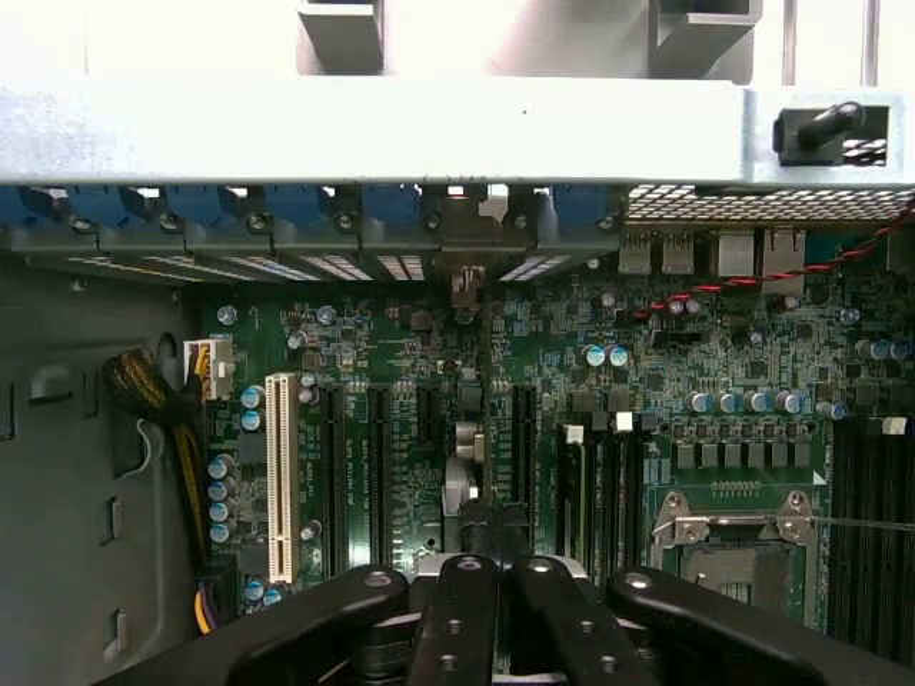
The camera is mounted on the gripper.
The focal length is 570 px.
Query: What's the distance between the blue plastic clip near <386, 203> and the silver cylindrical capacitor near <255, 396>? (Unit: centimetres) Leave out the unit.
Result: 14.3
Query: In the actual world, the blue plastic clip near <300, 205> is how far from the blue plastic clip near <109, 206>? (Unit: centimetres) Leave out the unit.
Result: 4.0
